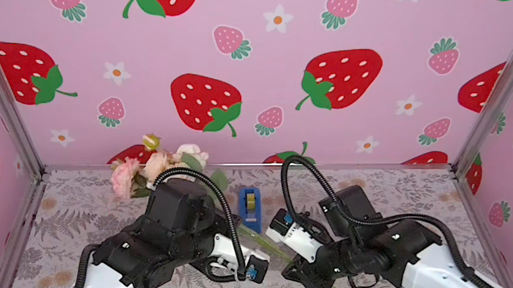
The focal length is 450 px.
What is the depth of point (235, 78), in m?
1.060
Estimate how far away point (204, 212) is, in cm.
68.5
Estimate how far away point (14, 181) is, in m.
1.188
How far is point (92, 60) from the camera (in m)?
1.034
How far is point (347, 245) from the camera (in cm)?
66.2
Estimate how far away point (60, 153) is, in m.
1.211
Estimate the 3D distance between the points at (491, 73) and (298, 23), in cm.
49.2
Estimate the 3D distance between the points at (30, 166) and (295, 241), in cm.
84.5
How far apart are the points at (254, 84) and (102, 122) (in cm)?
40.4
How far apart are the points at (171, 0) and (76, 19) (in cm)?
20.8
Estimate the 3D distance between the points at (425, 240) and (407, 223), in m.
0.038
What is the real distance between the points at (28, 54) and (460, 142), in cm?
111.3
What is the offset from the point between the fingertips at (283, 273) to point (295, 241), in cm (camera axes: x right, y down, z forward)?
0.9, -6.4, -8.5
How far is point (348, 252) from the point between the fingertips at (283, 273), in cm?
17.6
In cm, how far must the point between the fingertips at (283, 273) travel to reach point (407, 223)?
26.9
